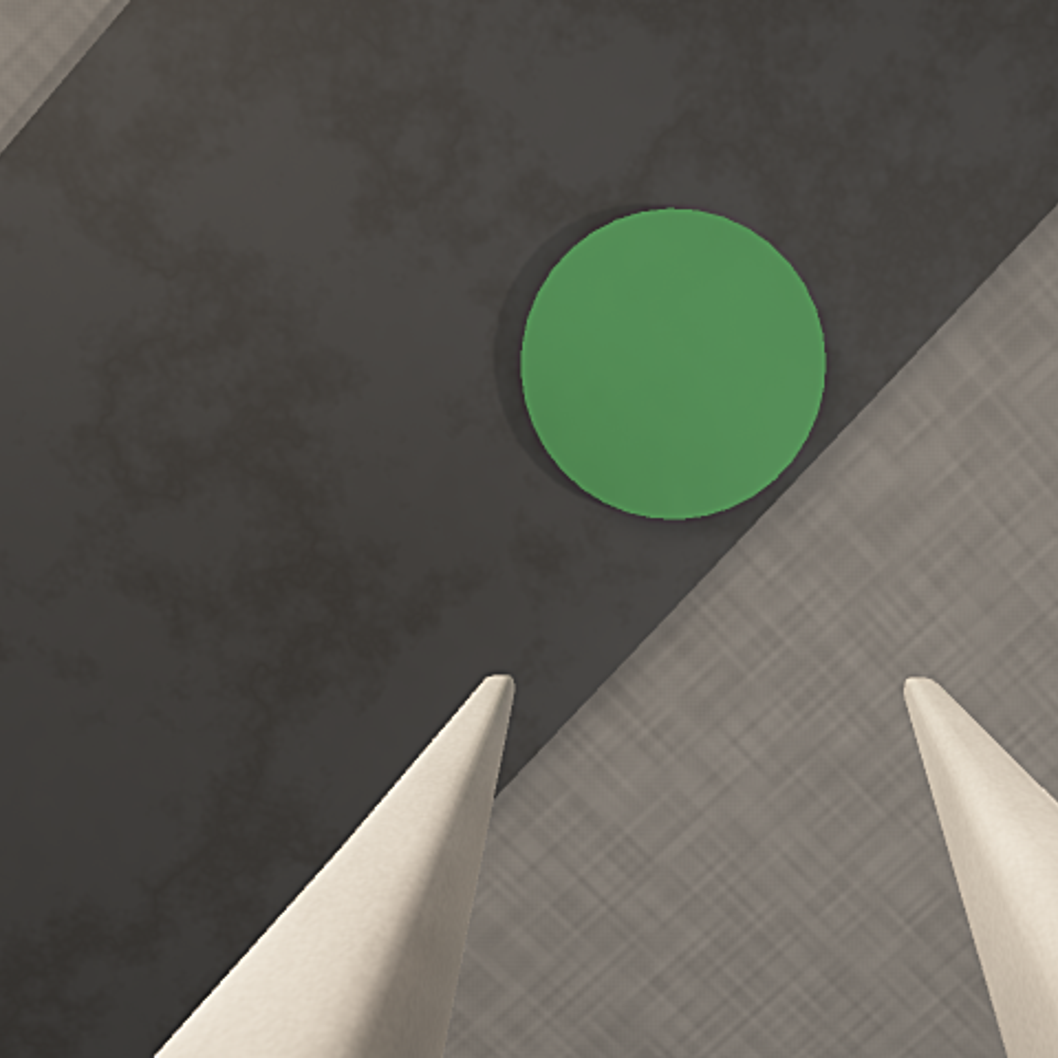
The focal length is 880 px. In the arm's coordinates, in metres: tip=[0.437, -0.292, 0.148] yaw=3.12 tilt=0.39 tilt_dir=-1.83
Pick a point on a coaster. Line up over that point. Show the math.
Coaster: pixel (673, 364)
Where the gripper would land: (653, 560)
Gap right in the image ≈ 0.006 m
Gap up in the image ≈ 0.059 m
Image right, in the arm's axes = (cos(yaw), sin(yaw)) = (cos(3.12), sin(3.12)) = (-1.000, 0.022)
Image up, in the arm's axes = (-sin(yaw), cos(yaw)) = (-0.022, -1.000)
Move = gap right * image right + gap up * image up = 0.006 * (-1.000, 0.022) + 0.059 * (-0.022, -1.000) = (-0.007, -0.059) m
Goal = tip + move = (0.437, -0.292) + (-0.007, -0.059) = (0.430, -0.351) m
Length of the move = sqrt((-0.007)^2 + (-0.059)^2) = 0.059 m
Lined up already (within 0.02 m)? 0.059 >= 0.02, so no
